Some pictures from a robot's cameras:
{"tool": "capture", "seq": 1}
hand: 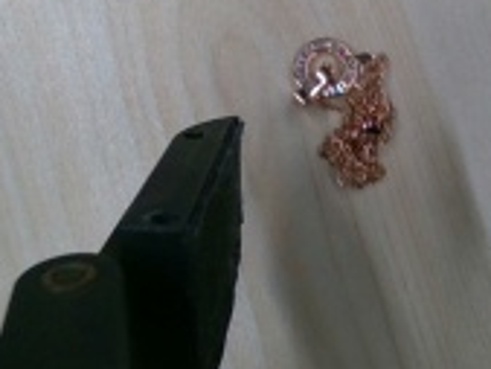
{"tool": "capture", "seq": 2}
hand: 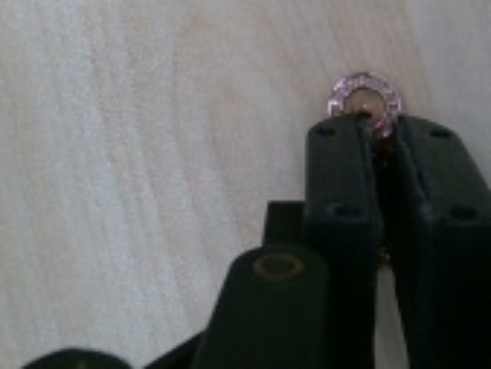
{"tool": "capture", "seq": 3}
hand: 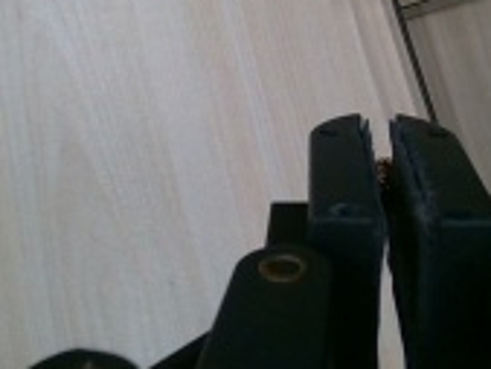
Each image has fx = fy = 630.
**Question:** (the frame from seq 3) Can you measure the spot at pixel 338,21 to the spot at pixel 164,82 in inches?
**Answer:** 2.7 inches

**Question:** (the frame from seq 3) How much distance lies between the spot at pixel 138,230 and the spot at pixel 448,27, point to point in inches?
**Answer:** 5.4 inches

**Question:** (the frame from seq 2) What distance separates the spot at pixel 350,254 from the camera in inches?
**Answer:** 2.8 inches

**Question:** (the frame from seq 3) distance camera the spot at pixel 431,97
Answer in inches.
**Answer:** 8.9 inches

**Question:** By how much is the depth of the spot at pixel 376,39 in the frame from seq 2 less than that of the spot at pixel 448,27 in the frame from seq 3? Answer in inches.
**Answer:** 4.6 inches

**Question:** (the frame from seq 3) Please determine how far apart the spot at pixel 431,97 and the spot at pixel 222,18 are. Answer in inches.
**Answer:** 3.3 inches

